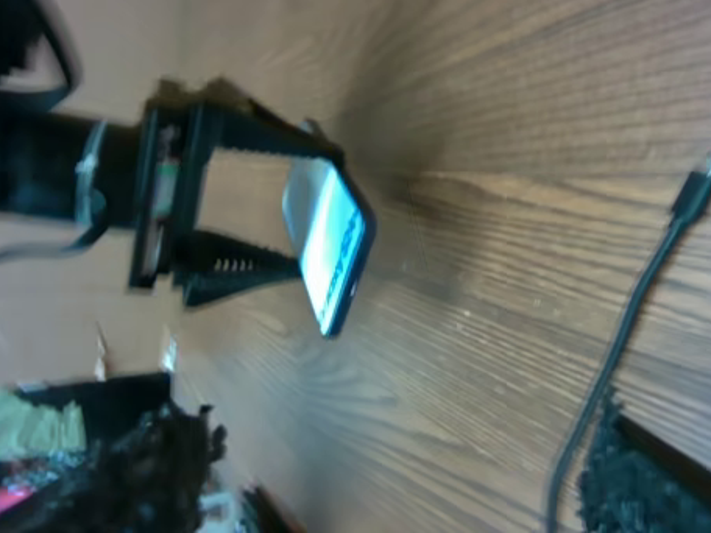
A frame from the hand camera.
Query: Looking through the back of a transparency of this image, is the connector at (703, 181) on the left or right of the phone?
1: left 2: right
Result: 1
Query: To shift a zoomed-in viewing window from the phone over to the connector, would the window move left or right?
1: right 2: left
Result: 1
